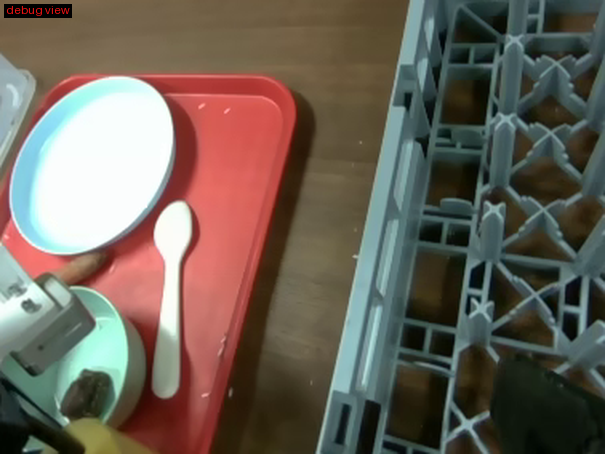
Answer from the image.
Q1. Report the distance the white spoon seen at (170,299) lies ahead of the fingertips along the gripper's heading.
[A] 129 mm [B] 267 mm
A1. B

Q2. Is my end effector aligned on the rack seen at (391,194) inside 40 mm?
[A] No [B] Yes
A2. A

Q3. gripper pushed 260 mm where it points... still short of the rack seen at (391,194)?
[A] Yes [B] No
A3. B

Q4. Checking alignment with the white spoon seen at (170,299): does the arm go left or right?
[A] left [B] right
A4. A

